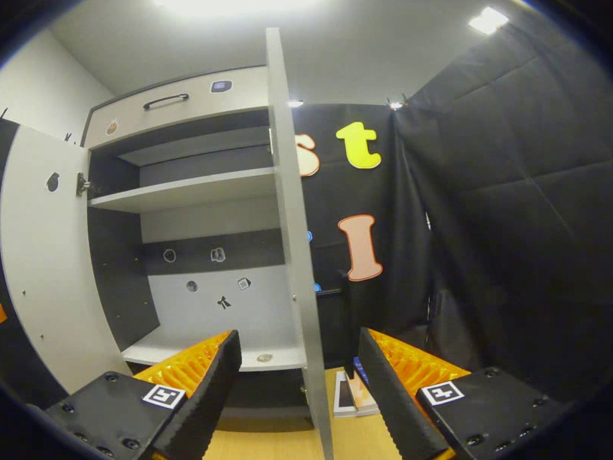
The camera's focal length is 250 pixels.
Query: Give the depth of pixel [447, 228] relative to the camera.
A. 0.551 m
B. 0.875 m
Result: B.
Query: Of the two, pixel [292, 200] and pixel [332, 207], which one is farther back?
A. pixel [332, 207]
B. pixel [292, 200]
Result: A.
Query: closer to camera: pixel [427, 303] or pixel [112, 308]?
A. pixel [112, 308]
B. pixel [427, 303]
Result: A.
